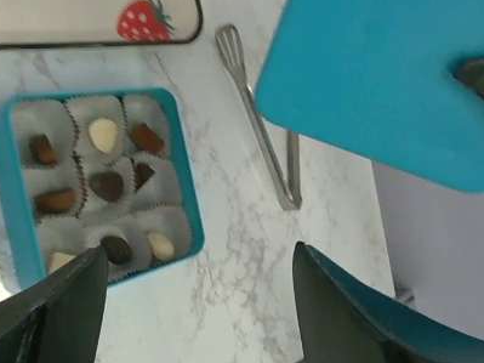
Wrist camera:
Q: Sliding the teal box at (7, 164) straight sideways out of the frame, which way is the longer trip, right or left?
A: right
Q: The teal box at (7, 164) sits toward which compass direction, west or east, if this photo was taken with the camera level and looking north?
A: west
